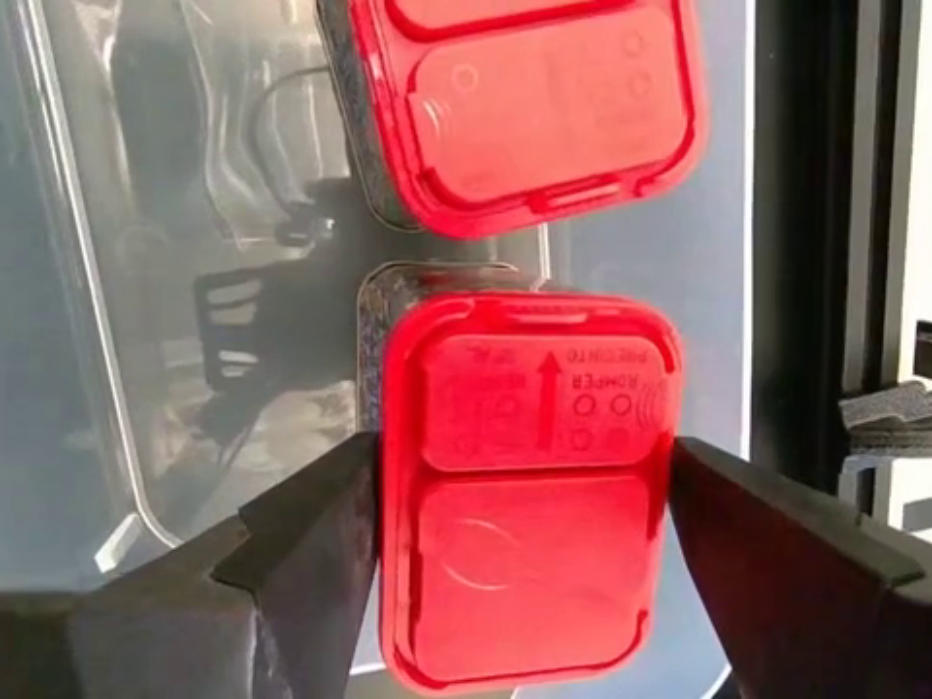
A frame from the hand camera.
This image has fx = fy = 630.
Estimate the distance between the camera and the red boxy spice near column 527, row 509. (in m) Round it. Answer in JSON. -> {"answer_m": 0.09}
